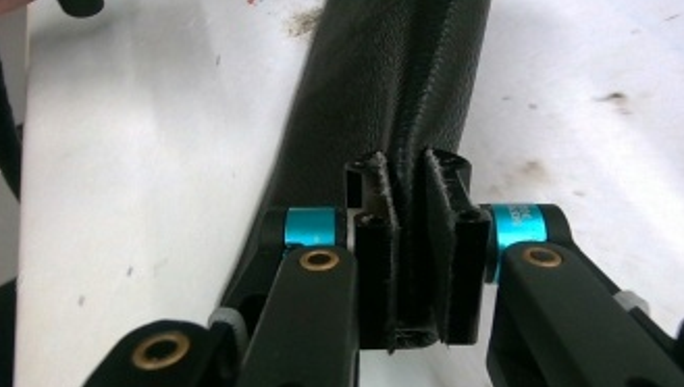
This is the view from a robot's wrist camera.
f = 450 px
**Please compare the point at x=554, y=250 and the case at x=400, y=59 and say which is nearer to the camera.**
The point at x=554, y=250, it seems.

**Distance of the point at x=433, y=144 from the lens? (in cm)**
Somewhere near 13.1 cm.

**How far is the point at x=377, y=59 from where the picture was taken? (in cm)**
Looks like 15.8 cm.

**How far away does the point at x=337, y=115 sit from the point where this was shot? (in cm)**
The camera is 16.5 cm from the point at x=337, y=115.

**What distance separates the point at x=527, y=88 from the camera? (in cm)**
19.5 cm or so.

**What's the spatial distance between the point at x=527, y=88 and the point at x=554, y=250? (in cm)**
Estimated: 13.8 cm.

